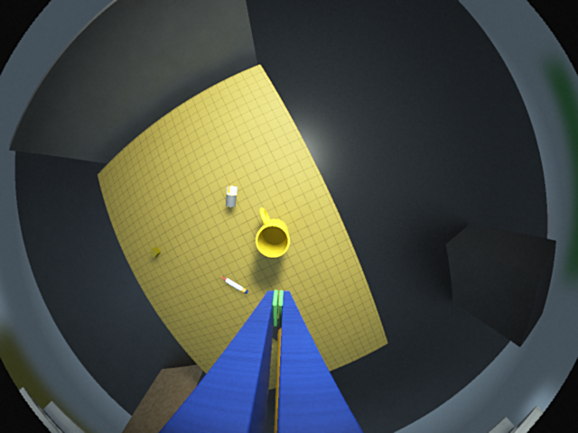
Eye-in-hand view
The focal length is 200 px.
What depth does the camera see the marker at (235,285) at? 51.2 cm
How far does the camera sit from the mug at (272,236)? 50.9 cm
What's the depth of the cube at (154,252) in this frame? 48.6 cm
Find the depth of the battery at (231,196). 47.5 cm
what is distance of pixel (202,271) to the camera 51.7 cm
Distance, the cube at (154,252) to the marker at (235,285)? 25.9 cm
What's the z-distance of pixel (410,225) from the camera? 130.3 cm
Depth reading at pixel (423,125)? 123.3 cm
